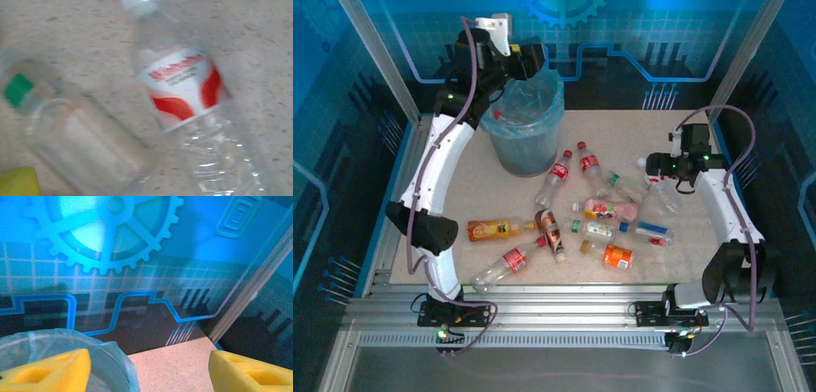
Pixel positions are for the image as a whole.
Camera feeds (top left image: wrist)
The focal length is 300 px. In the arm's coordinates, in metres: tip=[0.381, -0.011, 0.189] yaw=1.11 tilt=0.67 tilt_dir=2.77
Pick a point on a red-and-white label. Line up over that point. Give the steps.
Red-and-white label: pixel (194, 105)
Where the gripper would land: (178, 153)
Gap right in the picture ≈ 0.012 m
Gap up in the picture ≈ 0.034 m
Picture right, in the arm's axes = (cos(yaw), sin(yaw)) = (cos(1.11), sin(1.11)) = (0.445, 0.896)
Picture up, in the arm's axes = (-sin(yaw), cos(yaw)) = (-0.896, 0.445)
Move = gap right × picture right + gap up × picture up = 0.012 × (0.445, 0.896) + 0.034 × (-0.896, 0.445) = (-0.025, 0.026) m
Target = tip + move = (0.381, -0.011) + (-0.025, 0.026) = (0.356, 0.015) m
Distance to move = √((-0.025)² + 0.026²) = 0.036 m
Already lined up (within 0.02 m)? 0.036 ≥ 0.02, so no
